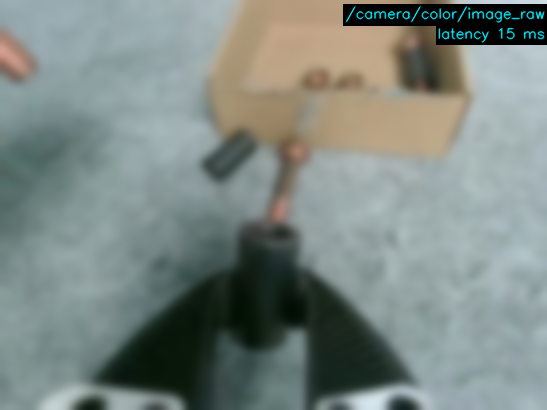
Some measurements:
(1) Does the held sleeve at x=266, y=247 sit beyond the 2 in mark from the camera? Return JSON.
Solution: {"value": true}
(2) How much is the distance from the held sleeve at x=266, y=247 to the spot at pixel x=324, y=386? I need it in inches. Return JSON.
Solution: {"value_in": 1.5}
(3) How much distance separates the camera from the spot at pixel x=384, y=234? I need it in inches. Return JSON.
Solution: {"value_in": 8.6}
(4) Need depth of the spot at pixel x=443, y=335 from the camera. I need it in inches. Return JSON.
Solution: {"value_in": 7.3}
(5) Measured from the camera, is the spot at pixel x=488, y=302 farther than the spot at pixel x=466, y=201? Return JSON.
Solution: {"value": false}
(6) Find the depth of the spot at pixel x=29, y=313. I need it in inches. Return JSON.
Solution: {"value_in": 8.1}
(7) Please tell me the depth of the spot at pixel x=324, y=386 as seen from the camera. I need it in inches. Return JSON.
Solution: {"value_in": 3.2}
